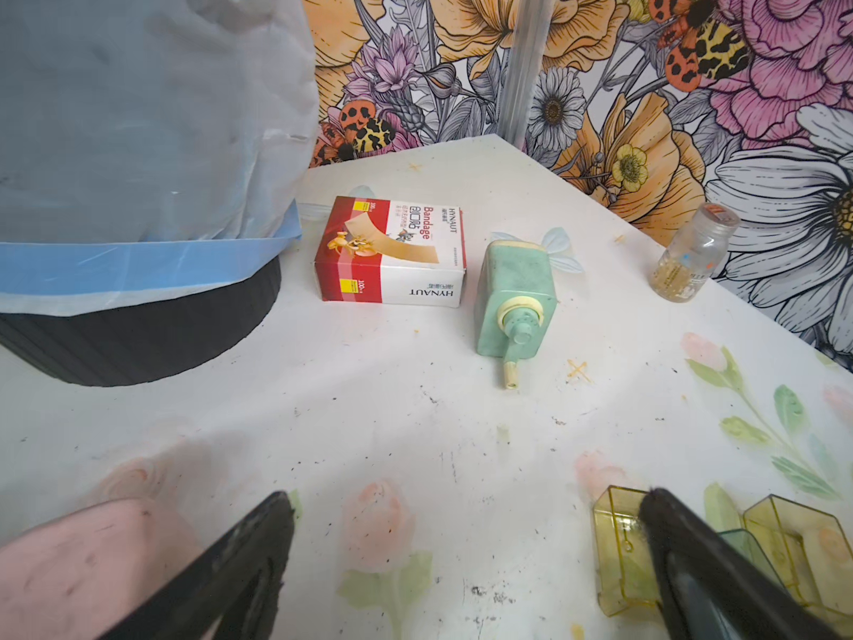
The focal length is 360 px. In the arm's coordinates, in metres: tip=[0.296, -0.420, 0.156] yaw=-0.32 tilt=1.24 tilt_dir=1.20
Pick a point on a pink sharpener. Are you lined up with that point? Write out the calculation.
Pink sharpener: at (72, 553)
Spot straight below the gripper: (439, 602)
Error right in the picture ~ -0.142 m
Error up in the picture ~ 0.002 m
Picture right, in the arm's axes = (cos(yaw), sin(yaw)) = (cos(-0.32), sin(-0.32)) = (0.949, -0.315)
Picture up, in the arm's axes = (-sin(yaw), cos(yaw)) = (0.315, 0.949)
Move = error right * picture right + error up * picture up = -0.142 * (0.949, -0.315) + 0.002 * (0.315, 0.949) = (-0.134, 0.047) m
Goal = tip + move = (0.296, -0.420) + (-0.134, 0.047) = (0.162, -0.373) m
Distance to move = sqrt((-0.134)**2 + 0.047**2) = 0.142 m
Lined up (within 0.02 m)? 0.142 >= 0.02, so no
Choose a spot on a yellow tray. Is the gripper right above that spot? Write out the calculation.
Yellow tray: at (620, 553)
Spot straight below the gripper: (439, 602)
Error right in the picture ~ 0.115 m
Error up in the picture ~ 0.024 m
Picture right, in the arm's axes = (cos(yaw), sin(yaw)) = (cos(-0.32), sin(-0.32)) = (0.949, -0.315)
Picture up, in the arm's axes = (-sin(yaw), cos(yaw)) = (0.315, 0.949)
Move = error right * picture right + error up * picture up = 0.115 * (0.949, -0.315) + 0.024 * (0.315, 0.949) = (0.117, -0.013) m
Goal = tip + move = (0.296, -0.420) + (0.117, -0.013) = (0.413, -0.433) m
Distance to move = sqrt(0.117**2 + (-0.013)**2) = 0.118 m
Lined up (within 0.02 m)? 0.118 >= 0.02, so no
